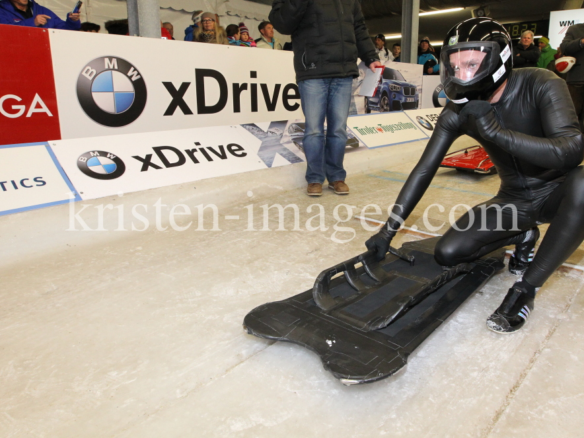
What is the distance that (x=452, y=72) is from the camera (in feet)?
6.06

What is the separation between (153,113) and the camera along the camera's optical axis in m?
4.12

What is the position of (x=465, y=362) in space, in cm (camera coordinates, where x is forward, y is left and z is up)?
(163, -66, -55)

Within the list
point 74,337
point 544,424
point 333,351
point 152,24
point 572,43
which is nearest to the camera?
point 544,424

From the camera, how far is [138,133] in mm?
3985

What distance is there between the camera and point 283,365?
5.36 feet

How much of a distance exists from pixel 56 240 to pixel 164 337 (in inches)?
62.3

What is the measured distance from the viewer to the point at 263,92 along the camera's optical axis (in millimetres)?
4993

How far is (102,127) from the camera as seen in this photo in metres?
3.81

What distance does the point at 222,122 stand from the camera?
4.64m

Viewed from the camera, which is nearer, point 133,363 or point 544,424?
point 544,424

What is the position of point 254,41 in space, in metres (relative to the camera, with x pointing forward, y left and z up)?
(7.63, 0.68, 3.17)

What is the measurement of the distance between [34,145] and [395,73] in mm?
5585

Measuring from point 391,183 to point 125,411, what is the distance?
12.2 ft

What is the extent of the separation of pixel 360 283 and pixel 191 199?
208 centimetres

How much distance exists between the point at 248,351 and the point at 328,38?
3.10 metres

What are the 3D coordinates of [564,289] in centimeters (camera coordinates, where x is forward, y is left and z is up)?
(218, -140, -36)

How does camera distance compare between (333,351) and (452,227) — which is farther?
(452,227)

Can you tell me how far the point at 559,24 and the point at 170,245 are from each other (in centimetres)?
1595

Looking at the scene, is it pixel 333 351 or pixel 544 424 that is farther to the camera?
pixel 333 351

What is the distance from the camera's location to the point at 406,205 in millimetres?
2104

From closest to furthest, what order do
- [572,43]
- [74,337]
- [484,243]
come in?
1. [74,337]
2. [484,243]
3. [572,43]

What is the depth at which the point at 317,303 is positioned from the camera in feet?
6.11
